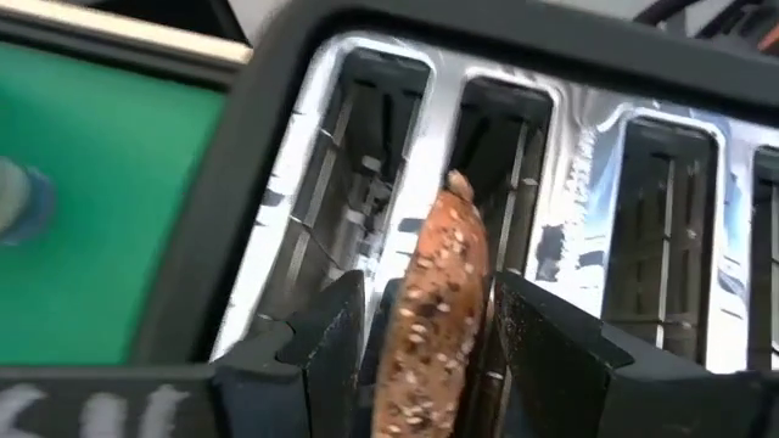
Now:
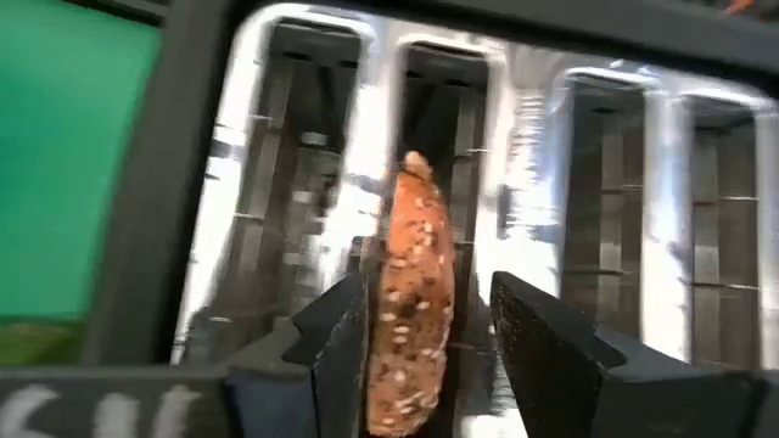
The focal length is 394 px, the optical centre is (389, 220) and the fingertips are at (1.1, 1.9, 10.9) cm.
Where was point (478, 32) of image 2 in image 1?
[538, 70]
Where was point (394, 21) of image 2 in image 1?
[458, 55]
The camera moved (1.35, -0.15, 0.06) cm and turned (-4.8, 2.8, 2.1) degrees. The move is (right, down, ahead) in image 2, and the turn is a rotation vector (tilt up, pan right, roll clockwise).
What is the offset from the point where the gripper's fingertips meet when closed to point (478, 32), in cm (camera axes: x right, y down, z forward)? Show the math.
Match in image 1: (538, 70)
Lens distortion: small
Corrected for the turn = (538, 70) rotated by (4.8, -2.8, -2.1) degrees = (515, 29)
Disparity in x = 515 − 478 = 37 px
Pixels from centre = 515 − 389 = 126 px
Depth = (focal length × move right − pixels from centre × move ahead) ÷ disparity = (394 × 1.35 − 126 × 0.06) ÷ 37 = (531.9 − 7.56) ÷ 37 = 524.34 ÷ 37 = 14.2 cm
Right of the camera = (x − centre x) × depth ÷ focal length = (478 − 389) × 14.2 ÷ 394 = 3.2 cm
Down from the camera = (y − centre y) × depth ÷ focal length = (32 − 220) × 14.2 ÷ 394 = -6.8 cm
From the fingertips = (right, down, depth) − fingertips = (3.2, -6.8, 14.2) − (1.1, 1.9, 10.9) = (2.1, -8.7, 3.3) cm
Between the fingers? no
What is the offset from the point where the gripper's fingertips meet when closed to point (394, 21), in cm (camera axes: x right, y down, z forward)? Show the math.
Match in image 1: (458, 55)
Lens distortion: small
Corrected for the turn = (458, 55) rotated by (4.8, -2.8, -2.1) degrees = (434, 14)
Disparity in x = 434 − 394 = 40 px
Pixels from centre = 434 − 389 = 45 px
Depth = (focal length × move right − pixels from centre × move ahead) ÷ disparity = (394 × 1.35 − 45 × 0.06) ÷ 40 = (531.9 − 2.7) ÷ 40 = 529.2 ÷ 40 = 13.2 cm
Right of the camera = (x − centre x) × depth ÷ focal length = (394 − 389) × 13.2 ÷ 394 = 0.2 cm
Down from the camera = (y − centre y) × depth ÷ focal length = (21 − 220) × 13.2 ÷ 394 = -6.7 cm
From the fingertips = (right, down, depth) − fingertips = (0.2, -6.7, 13.2) − (1.1, 1.9, 10.9) = (-0.9, -8.6, 2.3) cm
Between the fingers? no
